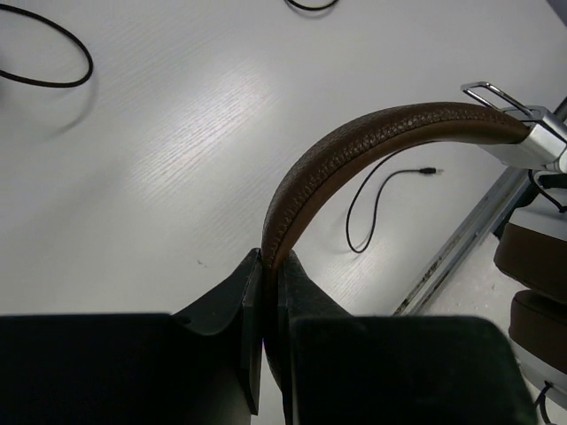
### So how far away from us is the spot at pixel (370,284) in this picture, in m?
0.400

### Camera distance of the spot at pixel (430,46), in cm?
47.1

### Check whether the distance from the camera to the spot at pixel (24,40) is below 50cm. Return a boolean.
True

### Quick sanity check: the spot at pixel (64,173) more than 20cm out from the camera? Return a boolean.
True

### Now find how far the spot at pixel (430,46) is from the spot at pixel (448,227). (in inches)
9.8

